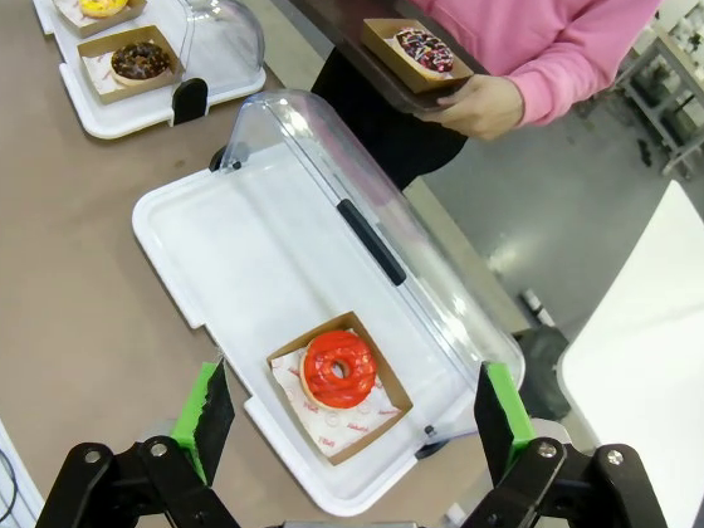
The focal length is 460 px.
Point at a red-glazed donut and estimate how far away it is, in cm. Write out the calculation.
Position in the image: (338, 347)
Opposite edges: (338, 331), (338, 407)
Apparent size = 407 - 331 = 76 px
Physical size ≈ 9.1 cm
Depth = focal length * physical size / apparent size = 460 * 9.1 / 76 = 55.1 cm
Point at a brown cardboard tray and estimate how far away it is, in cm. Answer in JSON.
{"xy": [345, 322], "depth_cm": 55.2}
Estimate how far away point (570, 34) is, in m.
0.587
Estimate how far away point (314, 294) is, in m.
0.582
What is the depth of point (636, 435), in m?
0.718
